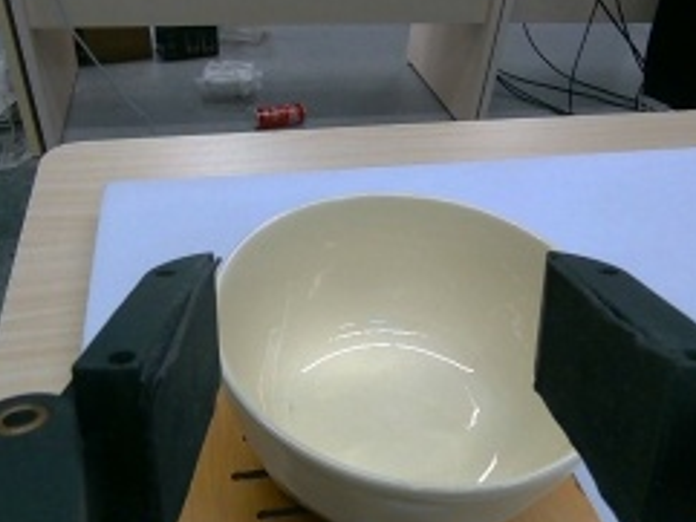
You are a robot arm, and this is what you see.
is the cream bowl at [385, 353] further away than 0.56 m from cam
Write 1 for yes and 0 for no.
0
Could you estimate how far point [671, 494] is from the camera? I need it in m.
About 0.075 m.
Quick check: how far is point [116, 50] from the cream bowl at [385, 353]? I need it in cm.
Somewhere around 214.1 cm.
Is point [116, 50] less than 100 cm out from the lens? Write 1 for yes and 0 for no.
0
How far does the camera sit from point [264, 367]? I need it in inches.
8.5 in.
